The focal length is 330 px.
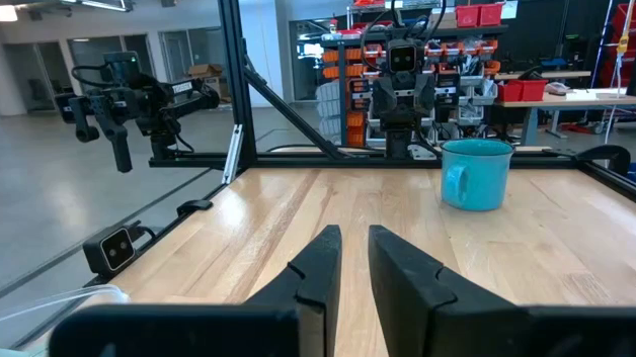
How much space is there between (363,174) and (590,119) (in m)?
4.236

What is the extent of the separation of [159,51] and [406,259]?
6.144m

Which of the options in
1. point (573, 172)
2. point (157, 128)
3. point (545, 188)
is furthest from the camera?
point (157, 128)

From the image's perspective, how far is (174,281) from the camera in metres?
0.389

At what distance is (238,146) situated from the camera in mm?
758

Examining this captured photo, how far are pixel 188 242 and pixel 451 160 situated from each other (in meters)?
0.417

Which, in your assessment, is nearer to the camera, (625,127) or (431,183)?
(431,183)

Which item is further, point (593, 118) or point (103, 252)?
point (593, 118)

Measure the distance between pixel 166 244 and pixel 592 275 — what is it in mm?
541

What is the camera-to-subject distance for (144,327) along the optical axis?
0.114 feet

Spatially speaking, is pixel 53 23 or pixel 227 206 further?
pixel 53 23

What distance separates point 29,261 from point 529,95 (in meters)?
3.529

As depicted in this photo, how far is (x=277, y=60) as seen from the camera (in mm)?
5416

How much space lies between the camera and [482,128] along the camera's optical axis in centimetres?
242.0

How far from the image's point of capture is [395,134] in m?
0.733

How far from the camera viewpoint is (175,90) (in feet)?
2.643

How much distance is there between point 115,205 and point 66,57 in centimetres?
378.7

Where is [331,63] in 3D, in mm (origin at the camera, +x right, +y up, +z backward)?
(122, 1022, -2898)

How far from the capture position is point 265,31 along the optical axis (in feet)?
17.405

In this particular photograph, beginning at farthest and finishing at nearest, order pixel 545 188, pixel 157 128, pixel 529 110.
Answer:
pixel 529 110 → pixel 157 128 → pixel 545 188

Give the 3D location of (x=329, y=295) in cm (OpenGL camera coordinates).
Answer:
(0.2, -2.3, -6.3)

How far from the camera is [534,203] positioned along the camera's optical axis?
530 mm

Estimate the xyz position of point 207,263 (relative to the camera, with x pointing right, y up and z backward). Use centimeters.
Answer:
(-14.4, -11.0, -42.2)
